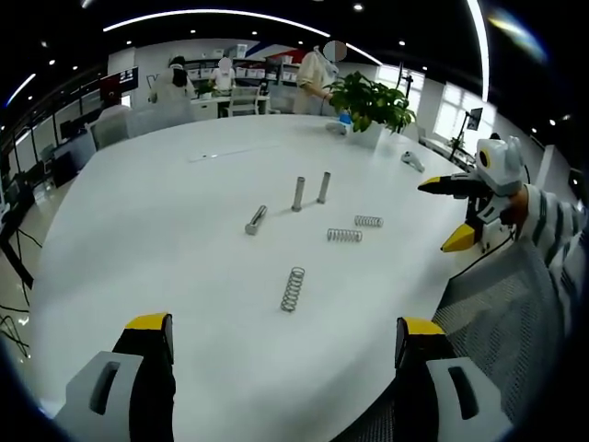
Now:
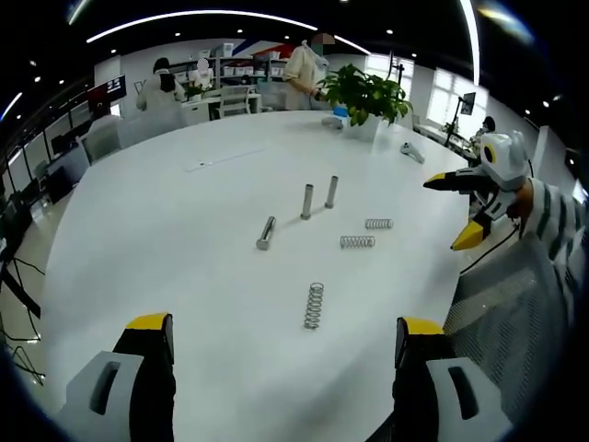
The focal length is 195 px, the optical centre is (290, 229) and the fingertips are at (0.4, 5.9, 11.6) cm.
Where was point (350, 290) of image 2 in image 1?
[331, 280]
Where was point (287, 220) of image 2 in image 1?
[278, 210]
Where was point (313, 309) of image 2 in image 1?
[291, 293]
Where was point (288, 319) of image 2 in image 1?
[266, 300]
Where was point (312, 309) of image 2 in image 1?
[290, 292]
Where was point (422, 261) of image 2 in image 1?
[410, 261]
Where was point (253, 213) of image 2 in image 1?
[247, 204]
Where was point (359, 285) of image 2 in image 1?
[341, 276]
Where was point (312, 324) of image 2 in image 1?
[289, 307]
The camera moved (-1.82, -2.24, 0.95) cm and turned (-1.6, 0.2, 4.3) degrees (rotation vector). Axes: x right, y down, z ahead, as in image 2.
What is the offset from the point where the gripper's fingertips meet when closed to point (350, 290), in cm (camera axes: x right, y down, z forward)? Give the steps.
Match in image 1: (331, 280)
Lens distortion: too large to triangulate
Estimated depth ≈ 21.9 cm
Right of the camera ≈ 7.2 cm
Down from the camera ≈ 7.4 cm
From the fingertips = (right, down, depth) - fingertips = (7.2, 7.4, 21.9) - (0.4, 5.9, 11.6) = (6.8, 1.5, 10.3) cm
Between the fingers? no
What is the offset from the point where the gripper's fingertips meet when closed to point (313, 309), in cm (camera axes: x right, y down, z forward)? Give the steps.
Match in image 1: (291, 293)
Lens distortion: too large to triangulate
Estimated depth ≈ 20.0 cm
Right of the camera ≈ 2.6 cm
Down from the camera ≈ 8.8 cm
From the fingertips = (right, down, depth) - fingertips = (2.6, 8.8, 20.0) - (0.4, 5.9, 11.6) = (2.2, 2.9, 8.4) cm
Between the fingers? no
